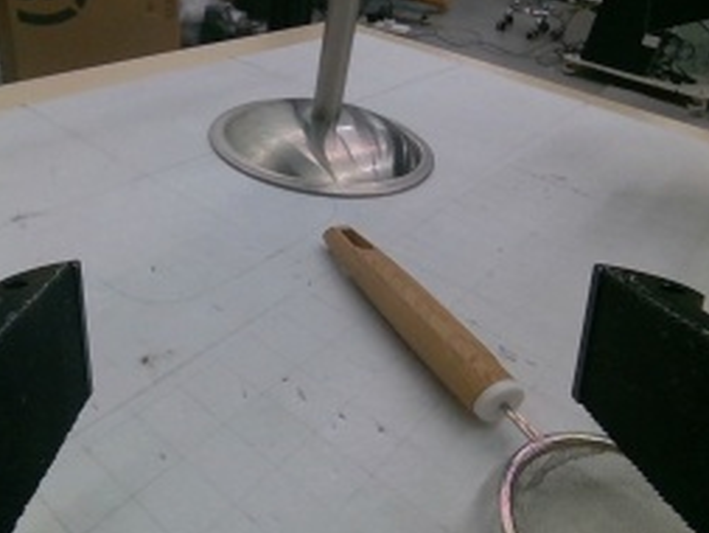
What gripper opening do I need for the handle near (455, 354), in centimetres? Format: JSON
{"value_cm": 1.9}
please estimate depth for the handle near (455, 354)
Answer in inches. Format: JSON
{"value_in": 8.6}
